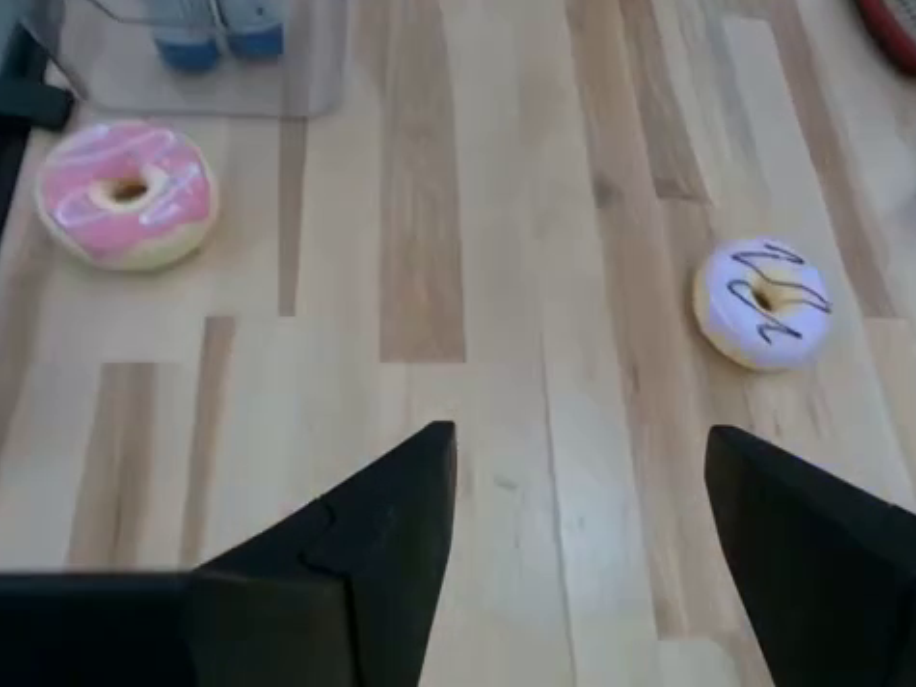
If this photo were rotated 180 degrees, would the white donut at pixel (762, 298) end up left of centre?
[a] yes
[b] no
a
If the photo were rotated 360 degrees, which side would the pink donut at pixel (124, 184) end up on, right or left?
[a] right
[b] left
b
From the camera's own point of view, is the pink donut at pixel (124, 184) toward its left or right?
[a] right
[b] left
b
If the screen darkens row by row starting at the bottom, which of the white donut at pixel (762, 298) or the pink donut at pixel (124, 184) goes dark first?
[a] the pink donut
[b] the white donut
b
